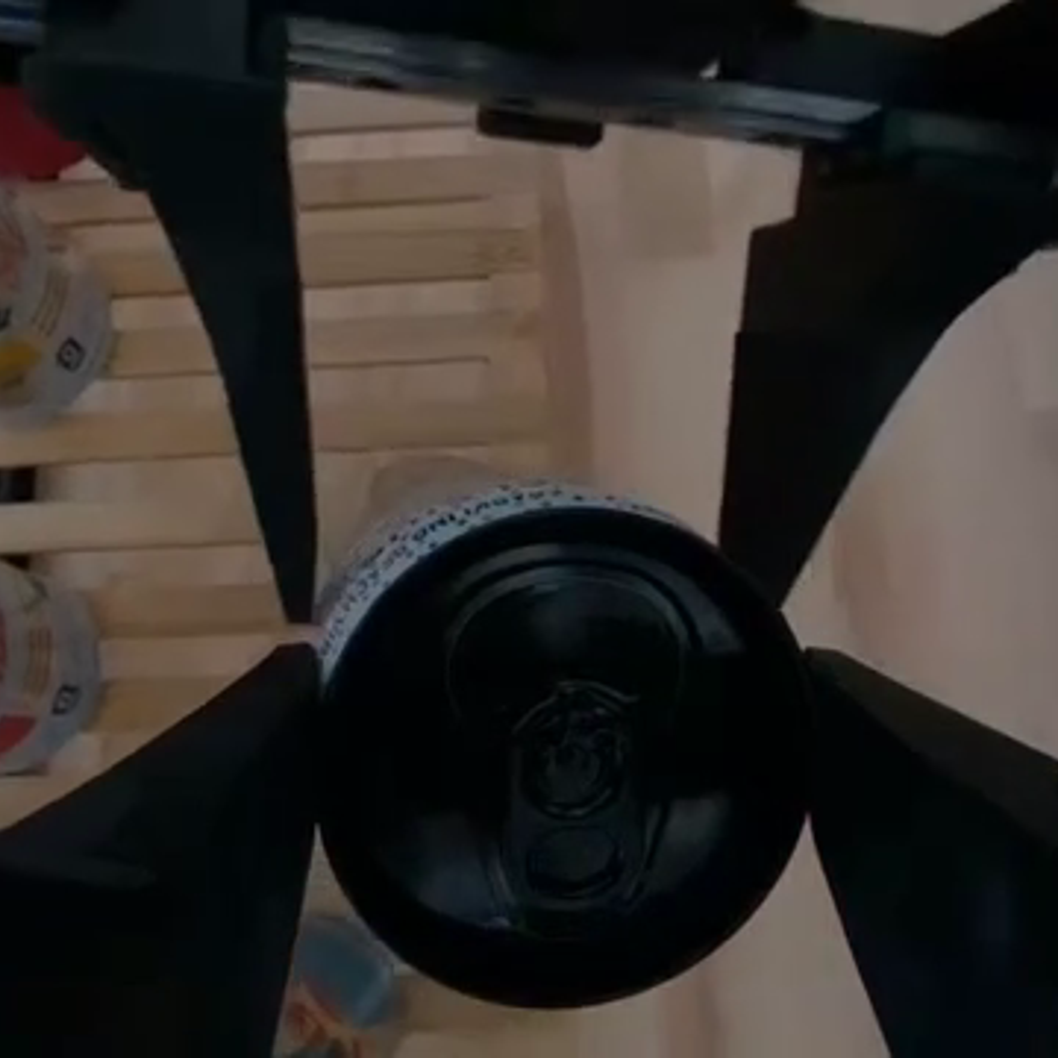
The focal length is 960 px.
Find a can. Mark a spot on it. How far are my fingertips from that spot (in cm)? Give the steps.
Where the fingertips would meet: pixel (582, 705), depth ≈ 11.0 cm
Can: pixel (562, 812), depth ≈ 8.9 cm
Forward = object depth - fingertip depth = 8.9 - 11.0 = -2.1 cm
Right of the fingertips ≈ -0.4 cm
Down from the fingertips ≈ 0.7 cm
Total distance = √(forward² + right² + down²) = √((-2.1)² + (-0.4)² + 0.7²) = 2.2 cm
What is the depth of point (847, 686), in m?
0.094
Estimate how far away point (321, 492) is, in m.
0.274
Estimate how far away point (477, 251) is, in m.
0.287
